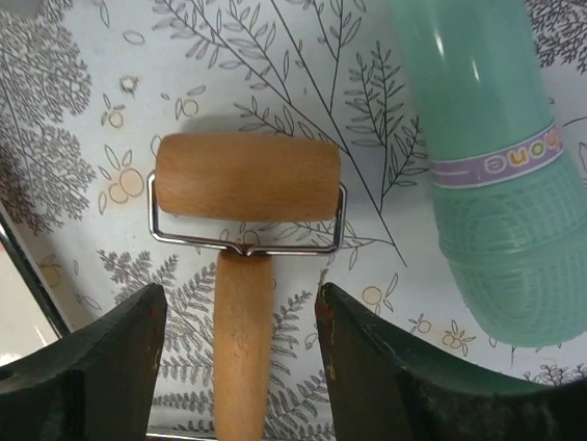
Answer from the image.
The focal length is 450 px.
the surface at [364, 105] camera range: 16cm
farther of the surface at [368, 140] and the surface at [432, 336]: The surface at [432, 336]
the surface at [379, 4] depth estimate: 15cm
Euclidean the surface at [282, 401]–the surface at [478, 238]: 12cm
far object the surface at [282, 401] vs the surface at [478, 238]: The surface at [282, 401]
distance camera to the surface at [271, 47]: 16cm
